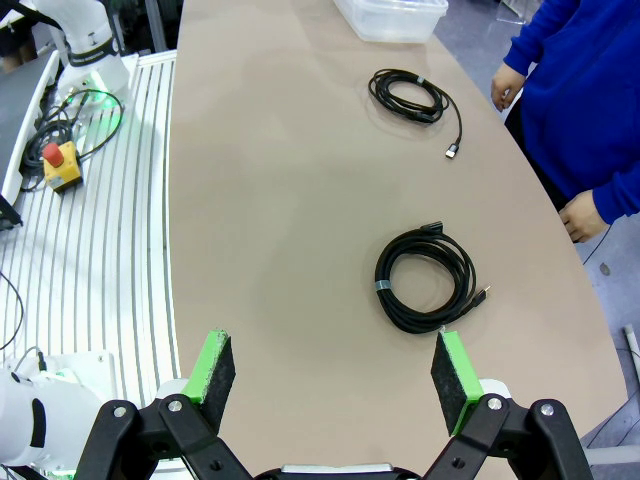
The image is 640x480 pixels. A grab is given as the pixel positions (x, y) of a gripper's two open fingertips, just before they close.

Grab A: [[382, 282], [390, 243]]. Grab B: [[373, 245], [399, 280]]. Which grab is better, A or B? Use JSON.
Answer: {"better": "B", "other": "too_narrow"}

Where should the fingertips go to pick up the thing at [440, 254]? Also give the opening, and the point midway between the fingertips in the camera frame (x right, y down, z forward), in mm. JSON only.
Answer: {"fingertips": [[381, 230], [410, 274]], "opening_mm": 70, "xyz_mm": [93, 3, 450]}

